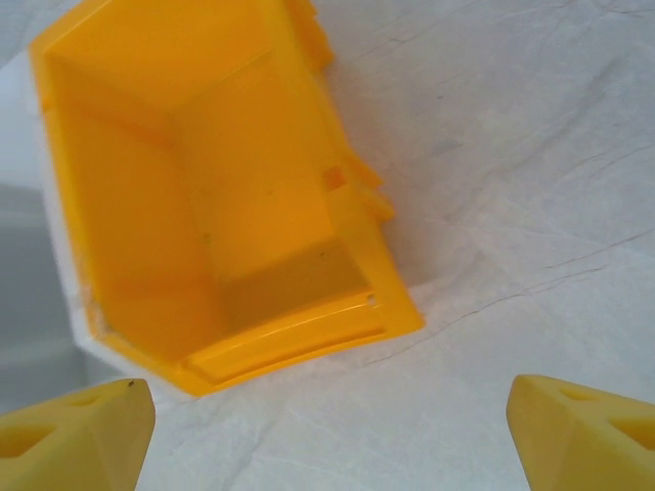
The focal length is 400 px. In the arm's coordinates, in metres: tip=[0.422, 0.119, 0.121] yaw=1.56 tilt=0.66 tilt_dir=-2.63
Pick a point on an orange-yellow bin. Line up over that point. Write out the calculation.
Orange-yellow bin: pixel (223, 209)
Where the gripper would land: (409, 340)
Gap right in the image ≈ -0.102 m
Gap up in the image ≈ 0.071 m
Image right, in the arm's axes = (cos(yaw), sin(yaw)) = (cos(1.56), sin(1.56)) = (0.011, 1.000)
Image up, in the arm's axes = (-sin(yaw), cos(yaw)) = (-1.000, 0.011)
Move = gap right · image right + gap up · image up = -0.102 · (0.011, 1.000) + 0.071 · (-1.000, 0.011) = (-0.072, -0.101) m
New position = tip + move = (0.422, 0.119) + (-0.072, -0.101) = (0.350, 0.018) m
Length of the move = √((-0.072)² + (-0.101)²) = 0.124 m
Lined up to begin with (within 0.02 m)? 0.124 ≥ 0.02, so no
